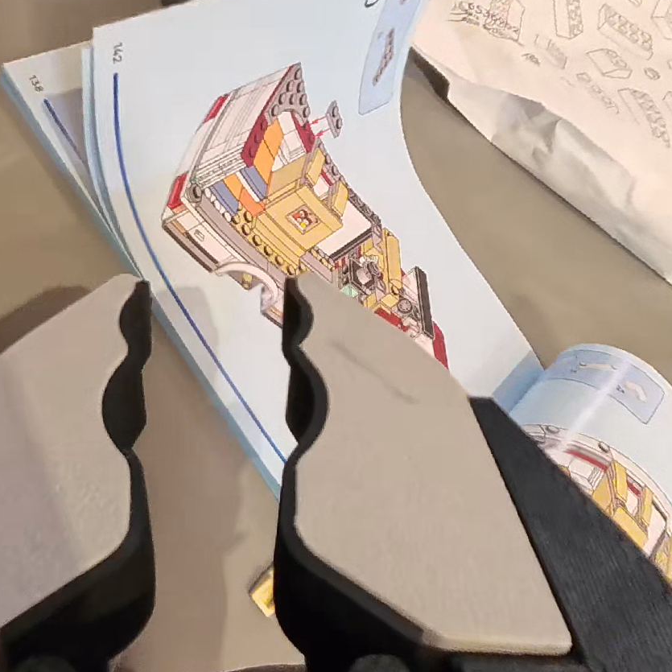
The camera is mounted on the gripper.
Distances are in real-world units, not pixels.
Distance of pixel (491,241) relative to pixel (324,241)?
Answer: around 0.09m
What is the depth value of pixel (10,312)?
Answer: around 0.16m
Compute the norm of the vector from pixel (671,379) to pixel (10,312).
Answer: around 0.30m
Which one's nearer, pixel (491,241) or pixel (324,241)?
Answer: pixel (324,241)
depth of pixel (671,379)
Answer: around 0.34m
Less than 0.1m from the camera: is that where pixel (363,116) is? (Y/N)
Answer: N
Checking: how far is pixel (488,356) from my camera right now?
Answer: around 0.26m
